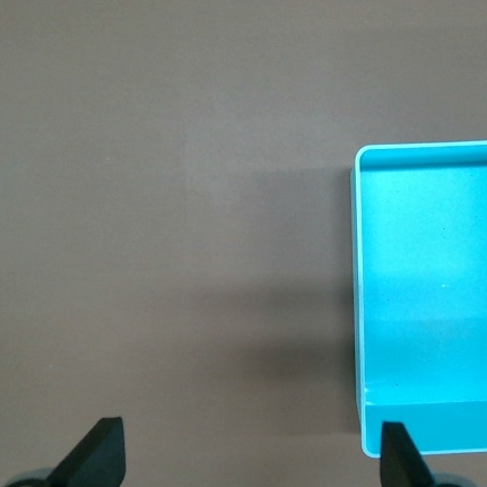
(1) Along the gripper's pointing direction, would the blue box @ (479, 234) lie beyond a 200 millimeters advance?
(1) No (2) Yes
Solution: 2
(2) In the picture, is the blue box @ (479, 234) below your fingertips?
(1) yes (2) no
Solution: 2
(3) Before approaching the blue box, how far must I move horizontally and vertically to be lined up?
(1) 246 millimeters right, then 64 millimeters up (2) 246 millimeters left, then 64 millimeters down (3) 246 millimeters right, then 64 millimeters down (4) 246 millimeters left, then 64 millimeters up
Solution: 1
